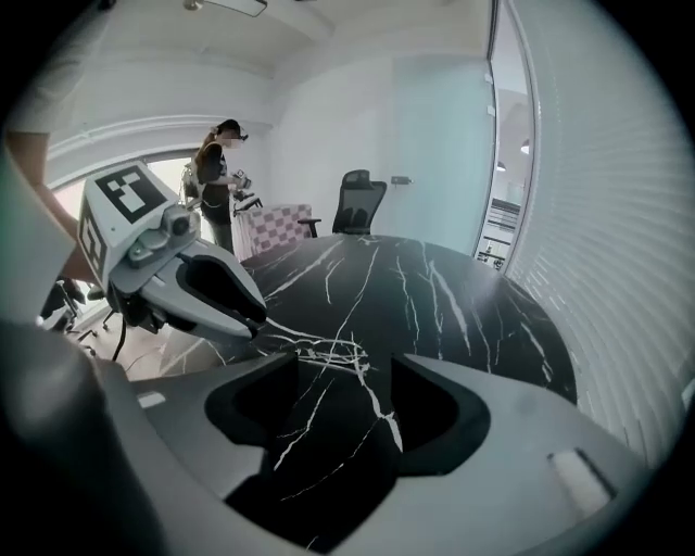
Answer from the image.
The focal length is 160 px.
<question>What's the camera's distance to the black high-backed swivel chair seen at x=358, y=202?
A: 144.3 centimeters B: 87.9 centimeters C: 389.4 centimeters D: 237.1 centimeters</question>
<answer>A</answer>
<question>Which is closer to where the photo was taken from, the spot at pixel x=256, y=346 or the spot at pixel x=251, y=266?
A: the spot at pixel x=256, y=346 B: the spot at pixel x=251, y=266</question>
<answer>A</answer>
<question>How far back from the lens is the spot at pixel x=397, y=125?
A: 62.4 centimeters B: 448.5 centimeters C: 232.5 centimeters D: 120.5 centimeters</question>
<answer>D</answer>
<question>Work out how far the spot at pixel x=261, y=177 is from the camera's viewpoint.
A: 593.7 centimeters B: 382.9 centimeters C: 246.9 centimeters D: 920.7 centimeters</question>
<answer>C</answer>
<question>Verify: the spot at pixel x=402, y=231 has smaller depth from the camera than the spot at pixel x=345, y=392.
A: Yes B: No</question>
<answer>B</answer>
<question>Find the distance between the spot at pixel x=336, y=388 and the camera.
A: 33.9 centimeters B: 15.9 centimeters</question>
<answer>B</answer>
